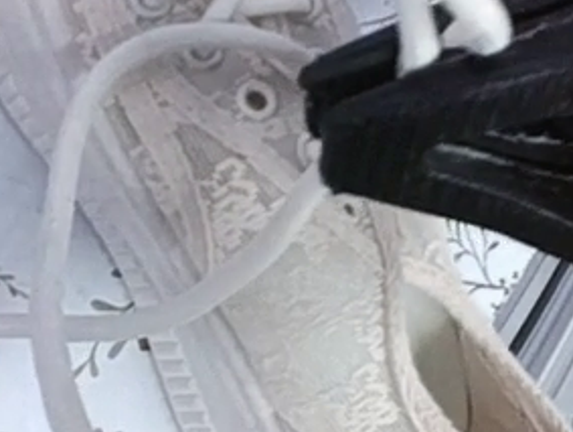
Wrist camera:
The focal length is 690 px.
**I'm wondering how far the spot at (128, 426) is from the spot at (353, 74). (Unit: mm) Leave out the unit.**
124

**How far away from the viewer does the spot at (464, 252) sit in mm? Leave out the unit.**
269

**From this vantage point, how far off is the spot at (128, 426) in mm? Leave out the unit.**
178

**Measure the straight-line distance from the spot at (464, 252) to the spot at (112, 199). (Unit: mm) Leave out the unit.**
165

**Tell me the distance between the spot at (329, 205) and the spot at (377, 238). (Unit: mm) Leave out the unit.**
15

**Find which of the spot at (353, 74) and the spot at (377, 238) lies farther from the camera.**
spot at (377, 238)

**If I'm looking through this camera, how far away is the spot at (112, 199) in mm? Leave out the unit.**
145

